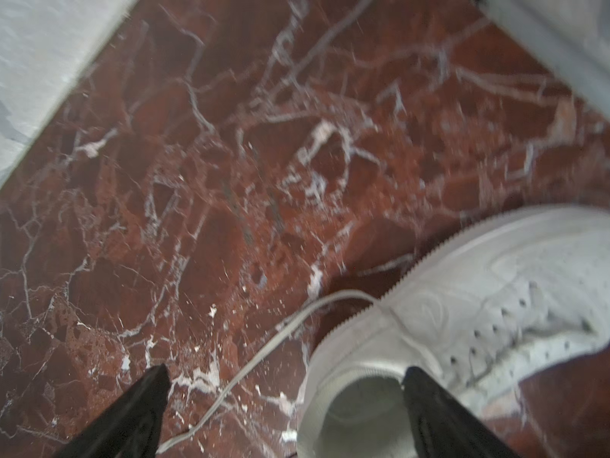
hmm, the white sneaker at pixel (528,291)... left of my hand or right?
Right, as far as I can tell.
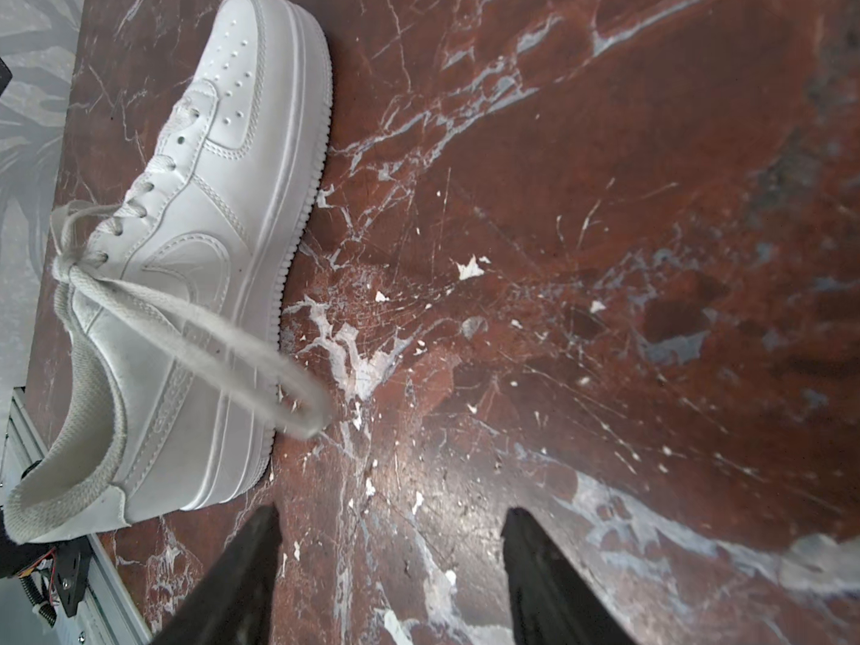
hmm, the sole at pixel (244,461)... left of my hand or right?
Left, as far as I can tell.
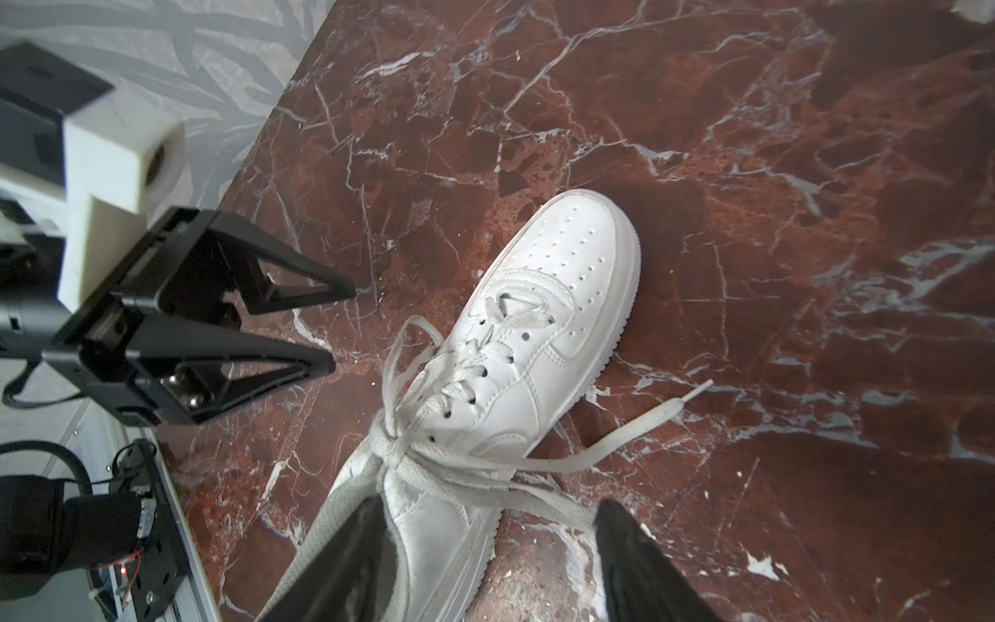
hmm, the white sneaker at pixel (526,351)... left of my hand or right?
Right, as far as I can tell.
